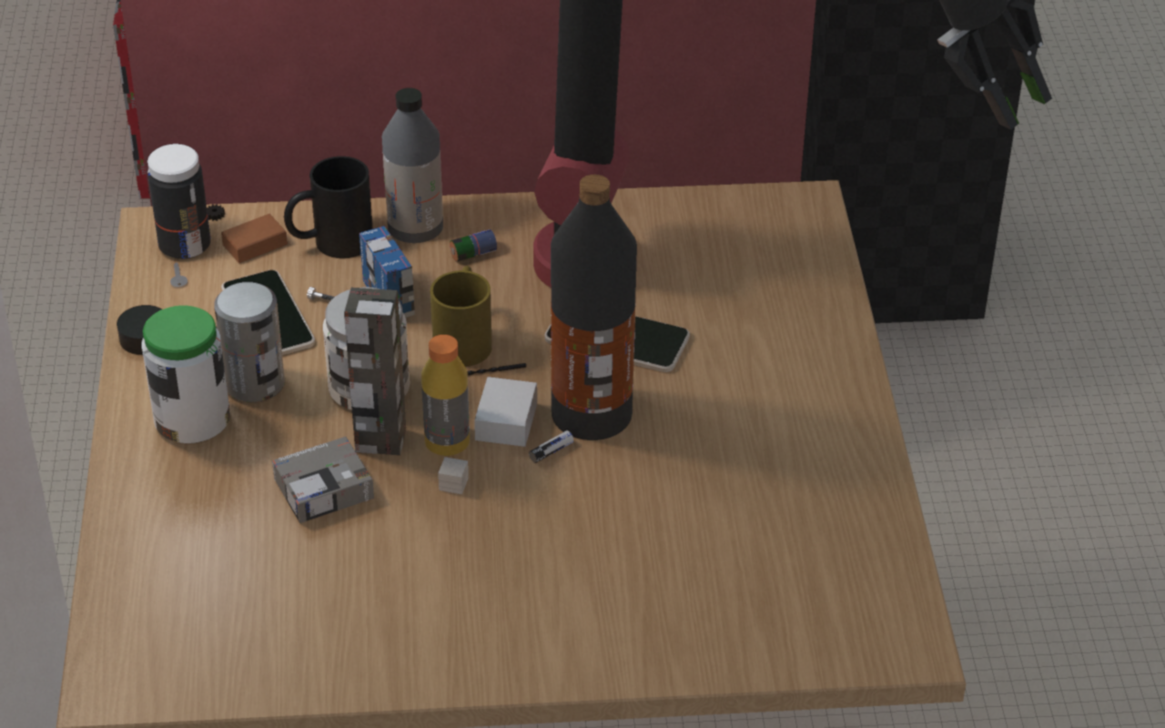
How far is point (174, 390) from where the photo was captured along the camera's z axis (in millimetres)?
2416

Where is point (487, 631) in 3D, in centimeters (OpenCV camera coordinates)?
(-9.3, 26.2, 227.8)

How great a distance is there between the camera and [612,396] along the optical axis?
2447 millimetres

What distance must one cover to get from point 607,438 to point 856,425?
0.886 feet

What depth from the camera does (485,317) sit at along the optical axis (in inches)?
99.97

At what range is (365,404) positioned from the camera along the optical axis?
95.15 inches

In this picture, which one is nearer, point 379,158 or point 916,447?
point 379,158

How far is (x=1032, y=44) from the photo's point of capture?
7.745 ft

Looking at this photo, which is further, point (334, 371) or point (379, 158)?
point (379, 158)

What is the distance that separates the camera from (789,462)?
2458 millimetres

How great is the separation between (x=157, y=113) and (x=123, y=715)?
3.560 ft

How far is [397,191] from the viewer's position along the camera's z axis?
2686 mm

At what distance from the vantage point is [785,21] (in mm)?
3020

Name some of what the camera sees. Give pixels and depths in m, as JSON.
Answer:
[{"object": "mug", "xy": [463, 313], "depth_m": 2.517}]

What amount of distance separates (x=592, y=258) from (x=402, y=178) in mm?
422

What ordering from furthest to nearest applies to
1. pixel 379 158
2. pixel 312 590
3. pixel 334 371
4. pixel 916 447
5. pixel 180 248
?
pixel 916 447 > pixel 379 158 > pixel 180 248 > pixel 334 371 > pixel 312 590

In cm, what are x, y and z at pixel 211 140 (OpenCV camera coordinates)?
(-49.3, -29.7, 308.1)

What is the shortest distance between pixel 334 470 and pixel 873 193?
1.587 m
